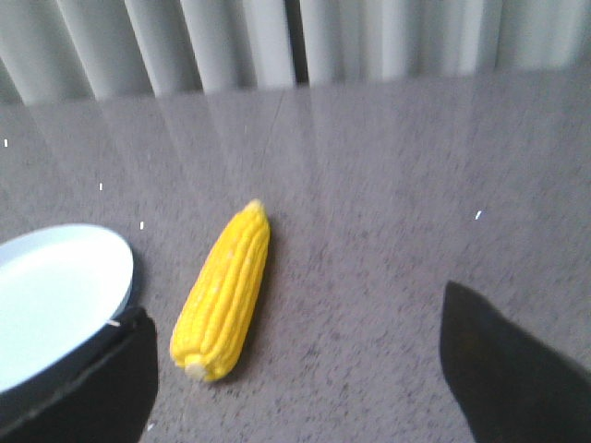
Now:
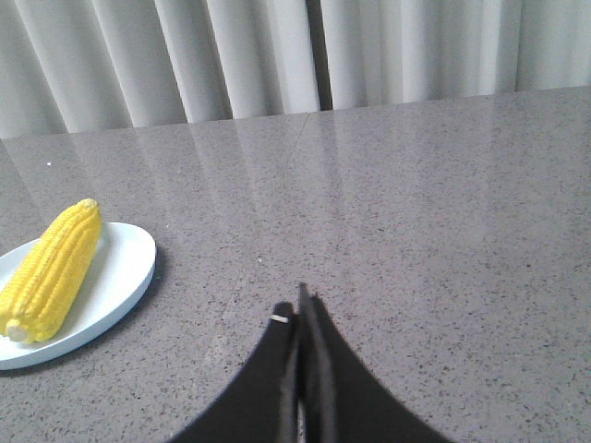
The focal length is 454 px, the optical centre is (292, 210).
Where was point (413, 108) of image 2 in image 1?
[392, 87]
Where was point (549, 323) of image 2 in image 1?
hidden
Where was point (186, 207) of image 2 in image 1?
[160, 202]
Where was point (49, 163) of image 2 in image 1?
[5, 141]
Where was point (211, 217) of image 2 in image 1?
[188, 215]
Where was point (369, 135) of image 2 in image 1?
[349, 117]
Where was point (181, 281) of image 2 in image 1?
[161, 294]
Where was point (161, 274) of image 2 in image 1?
[139, 284]
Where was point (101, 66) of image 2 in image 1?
[55, 31]
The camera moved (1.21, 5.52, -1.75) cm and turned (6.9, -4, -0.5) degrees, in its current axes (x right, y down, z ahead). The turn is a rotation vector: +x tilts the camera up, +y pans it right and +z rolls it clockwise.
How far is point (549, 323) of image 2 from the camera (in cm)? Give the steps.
Same point in image 1: hidden, so can't triangulate
Depth ≈ 30.8 cm
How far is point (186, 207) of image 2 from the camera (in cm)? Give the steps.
Same point in image 1: (160, 202)
Lens distortion: small
Without the rotation = (160, 202) rotated by (-6.9, 4, 0.5) degrees = (193, 256)
Parallax in y = 256 - 207 = 49 px
Pixels from centre = 256 - 210 = 46 px
Depth = (focal length · move down - pixels from centre · move ahead) / parallax = (454 · 5.52 - 46 · (-1.75)) / 49 = (2506.08 - (-80.5)) / 49 = 2586.58 / 49 = 52.8 cm
